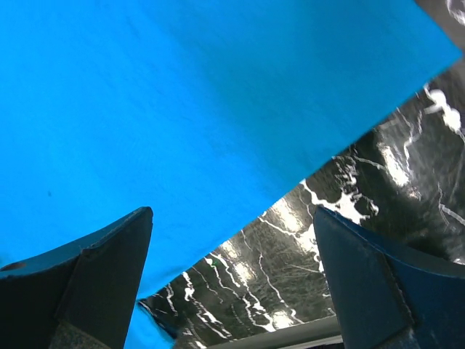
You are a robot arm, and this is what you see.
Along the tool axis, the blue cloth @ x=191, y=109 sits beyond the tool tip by 113 millimeters.
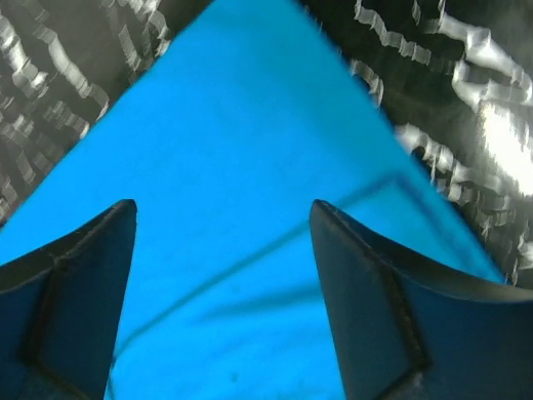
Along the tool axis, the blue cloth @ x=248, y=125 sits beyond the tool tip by 106 millimeters.
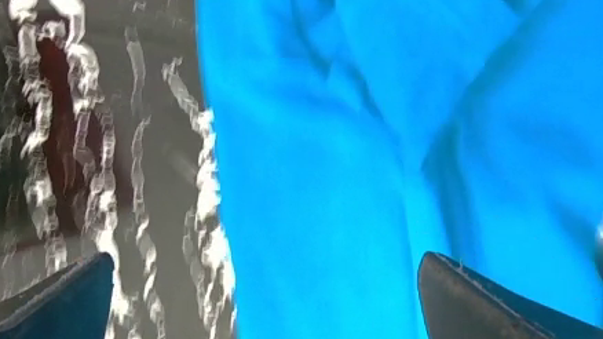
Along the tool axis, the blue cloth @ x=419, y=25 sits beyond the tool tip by 145 millimeters.
